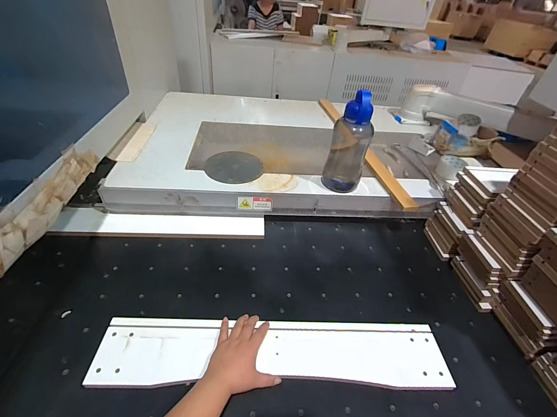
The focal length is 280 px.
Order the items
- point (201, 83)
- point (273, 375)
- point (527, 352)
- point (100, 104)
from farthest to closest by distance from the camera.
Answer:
point (201, 83)
point (100, 104)
point (527, 352)
point (273, 375)

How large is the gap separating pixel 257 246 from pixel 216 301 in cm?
18.7

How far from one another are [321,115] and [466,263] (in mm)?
772

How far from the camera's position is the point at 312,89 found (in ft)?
7.896

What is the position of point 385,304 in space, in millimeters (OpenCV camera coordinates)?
(251, 226, 651)

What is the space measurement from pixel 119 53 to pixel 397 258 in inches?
39.12

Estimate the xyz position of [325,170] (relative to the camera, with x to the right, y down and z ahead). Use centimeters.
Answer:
(13.5, -11.0, 79.6)

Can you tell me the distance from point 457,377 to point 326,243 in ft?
1.304

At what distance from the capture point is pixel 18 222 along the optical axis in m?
0.478

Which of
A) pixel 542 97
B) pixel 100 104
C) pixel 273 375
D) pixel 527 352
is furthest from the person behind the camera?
pixel 542 97

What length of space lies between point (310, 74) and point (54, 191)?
2221 millimetres

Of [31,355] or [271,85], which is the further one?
[271,85]

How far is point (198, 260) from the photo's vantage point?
699mm

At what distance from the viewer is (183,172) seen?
0.786m

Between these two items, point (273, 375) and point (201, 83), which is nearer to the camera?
point (273, 375)

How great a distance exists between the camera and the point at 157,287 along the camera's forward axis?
0.633 meters

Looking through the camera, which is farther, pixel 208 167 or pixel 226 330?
pixel 208 167

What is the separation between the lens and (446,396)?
508mm

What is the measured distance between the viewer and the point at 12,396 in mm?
467

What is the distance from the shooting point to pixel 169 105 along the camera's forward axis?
3.712ft

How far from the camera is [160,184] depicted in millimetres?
734

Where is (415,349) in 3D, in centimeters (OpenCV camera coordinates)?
(27.7, 28.6, 55.8)

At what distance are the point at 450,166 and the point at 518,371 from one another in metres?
0.592
